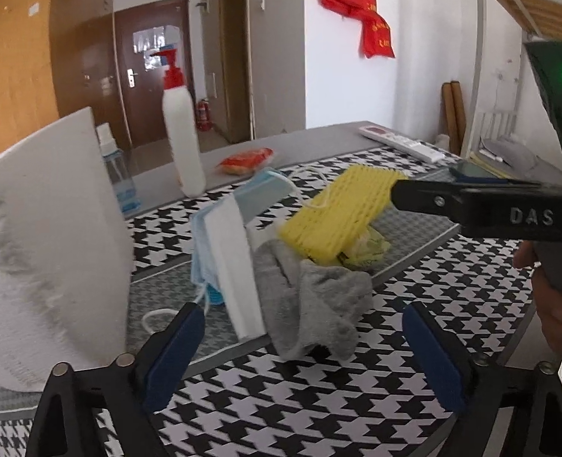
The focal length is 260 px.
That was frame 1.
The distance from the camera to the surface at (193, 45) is 111.1 inches.
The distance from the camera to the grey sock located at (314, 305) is 5.6 inches.
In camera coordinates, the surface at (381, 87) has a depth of 56.8 inches.
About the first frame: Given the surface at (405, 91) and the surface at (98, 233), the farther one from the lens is the surface at (405, 91).
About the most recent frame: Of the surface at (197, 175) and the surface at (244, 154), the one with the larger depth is the surface at (244, 154).
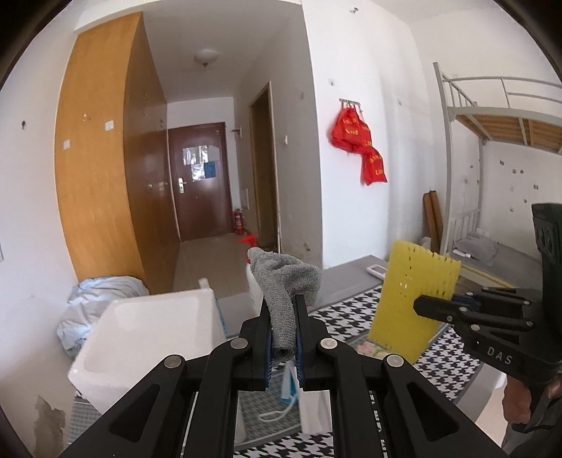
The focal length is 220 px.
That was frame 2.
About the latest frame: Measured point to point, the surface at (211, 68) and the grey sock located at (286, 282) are 121.5 inches apart.
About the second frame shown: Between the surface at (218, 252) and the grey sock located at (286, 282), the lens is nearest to the grey sock located at (286, 282).
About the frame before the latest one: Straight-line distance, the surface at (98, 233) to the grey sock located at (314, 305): 6.8 inches.
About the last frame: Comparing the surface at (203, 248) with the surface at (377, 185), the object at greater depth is the surface at (203, 248).
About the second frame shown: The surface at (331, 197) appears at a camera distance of 58.5 inches.
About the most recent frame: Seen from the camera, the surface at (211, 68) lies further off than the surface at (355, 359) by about 74.9 inches.
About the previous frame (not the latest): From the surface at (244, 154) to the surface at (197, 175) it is 3.6 inches.
